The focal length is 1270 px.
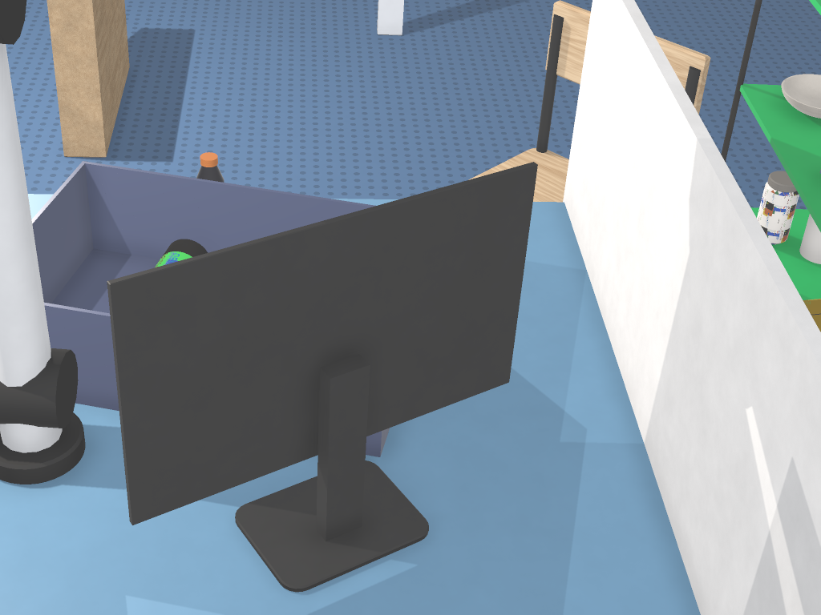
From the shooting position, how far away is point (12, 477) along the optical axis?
1.708 meters

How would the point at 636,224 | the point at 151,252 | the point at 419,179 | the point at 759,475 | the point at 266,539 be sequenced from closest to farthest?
the point at 759,475 < the point at 266,539 < the point at 636,224 < the point at 151,252 < the point at 419,179

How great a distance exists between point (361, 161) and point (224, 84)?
2.333 ft

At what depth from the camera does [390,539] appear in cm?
166.1

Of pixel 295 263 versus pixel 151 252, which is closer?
pixel 295 263

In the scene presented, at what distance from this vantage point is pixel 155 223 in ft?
7.023

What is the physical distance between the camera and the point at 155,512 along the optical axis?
148.7cm

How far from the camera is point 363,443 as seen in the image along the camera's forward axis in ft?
5.219

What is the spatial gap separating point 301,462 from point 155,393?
0.433m

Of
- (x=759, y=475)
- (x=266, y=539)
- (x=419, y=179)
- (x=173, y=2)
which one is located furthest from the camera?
(x=173, y=2)

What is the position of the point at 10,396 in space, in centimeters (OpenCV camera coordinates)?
(-51.9, 11.6, 165.3)

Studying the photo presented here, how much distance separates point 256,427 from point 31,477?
0.393 meters

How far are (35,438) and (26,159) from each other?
2.437m

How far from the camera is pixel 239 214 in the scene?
6.881 ft

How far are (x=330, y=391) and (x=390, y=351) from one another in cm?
10.4

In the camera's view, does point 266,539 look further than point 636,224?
No

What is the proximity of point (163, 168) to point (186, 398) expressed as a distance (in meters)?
2.649

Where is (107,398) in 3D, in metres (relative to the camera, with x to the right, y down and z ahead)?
(-0.439, 0.132, 1.845)

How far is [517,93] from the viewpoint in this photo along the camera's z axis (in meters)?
4.556

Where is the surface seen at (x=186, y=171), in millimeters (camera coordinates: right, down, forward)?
(-697, -423, 3954)

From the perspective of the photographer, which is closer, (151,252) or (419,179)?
(151,252)

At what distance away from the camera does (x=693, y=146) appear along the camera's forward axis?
164.4 centimetres

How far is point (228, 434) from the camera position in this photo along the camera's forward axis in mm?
1487
